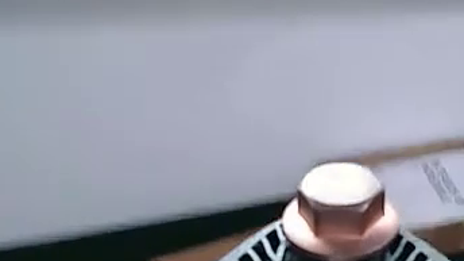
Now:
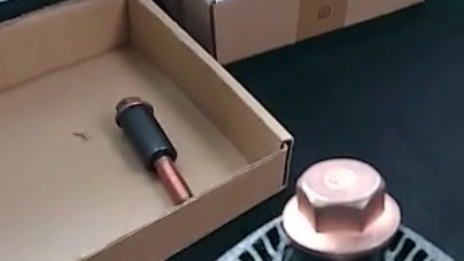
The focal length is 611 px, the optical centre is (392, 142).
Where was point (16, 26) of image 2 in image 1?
hidden
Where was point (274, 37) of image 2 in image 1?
hidden
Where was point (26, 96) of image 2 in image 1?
out of view
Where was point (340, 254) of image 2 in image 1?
moved
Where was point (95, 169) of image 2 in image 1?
out of view
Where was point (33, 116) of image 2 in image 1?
out of view
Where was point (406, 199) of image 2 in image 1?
out of view
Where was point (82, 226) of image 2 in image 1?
out of view
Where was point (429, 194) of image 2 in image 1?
out of view
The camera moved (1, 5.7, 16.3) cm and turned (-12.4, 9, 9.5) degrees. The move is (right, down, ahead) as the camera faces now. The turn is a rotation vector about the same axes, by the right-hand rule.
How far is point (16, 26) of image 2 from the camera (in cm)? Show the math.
Same point in image 1: hidden, so can't triangulate
Estimated depth: about 33.4 cm
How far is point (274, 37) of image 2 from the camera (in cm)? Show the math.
Same point in image 1: hidden, so can't triangulate
Estimated depth: about 41.3 cm
